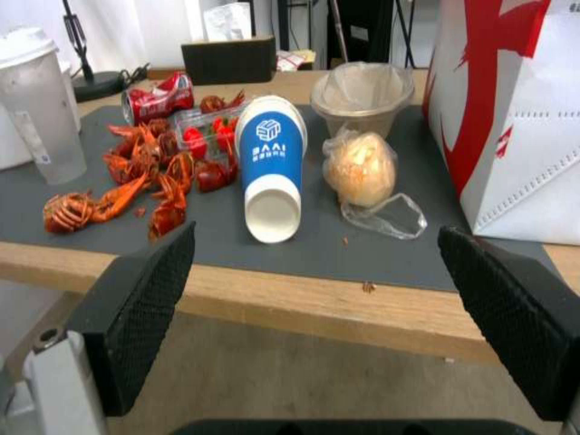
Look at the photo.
> Which is the closer of the two, the surface at <550, 163> or the surface at <177, 379>?
That would be the surface at <550, 163>.
> Tell me which of the surface at <240, 27> and the surface at <353, 296> sits nearer to the lens.
The closer one is the surface at <353, 296>.
> Quick one: depth of the surface at <520, 295>? Measure in m. Roughly is fine.
The surface at <520, 295> sits about 0.08 meters away.
